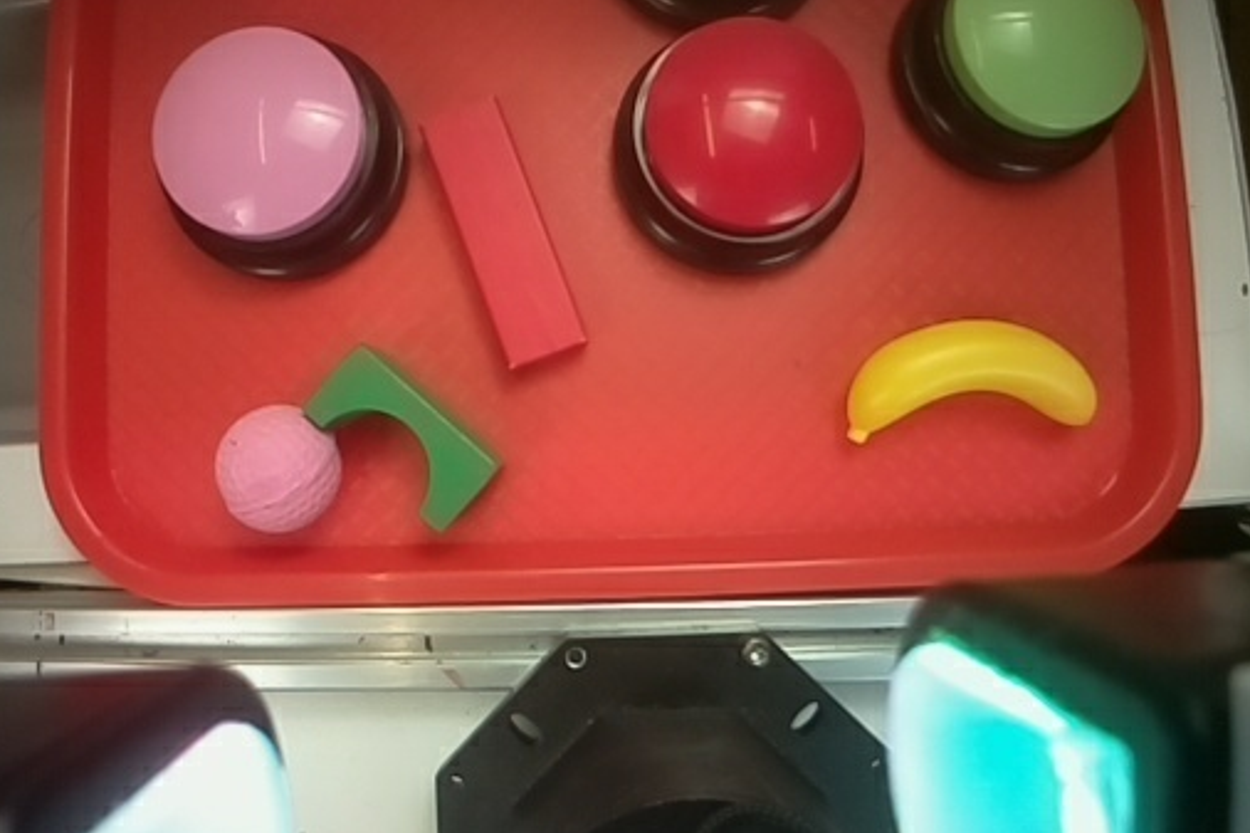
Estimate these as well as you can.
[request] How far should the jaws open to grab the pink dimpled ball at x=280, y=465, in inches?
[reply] Looks like 1.5 inches.
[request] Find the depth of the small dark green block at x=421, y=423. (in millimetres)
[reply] Maybe 258 millimetres.
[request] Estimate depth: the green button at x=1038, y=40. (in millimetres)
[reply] 264 millimetres.
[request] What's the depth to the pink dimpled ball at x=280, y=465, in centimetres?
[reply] That's 25.1 centimetres.
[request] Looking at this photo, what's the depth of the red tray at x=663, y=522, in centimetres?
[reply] Looks like 28.5 centimetres.
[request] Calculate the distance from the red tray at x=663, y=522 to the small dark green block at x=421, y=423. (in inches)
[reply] ~3.5 inches
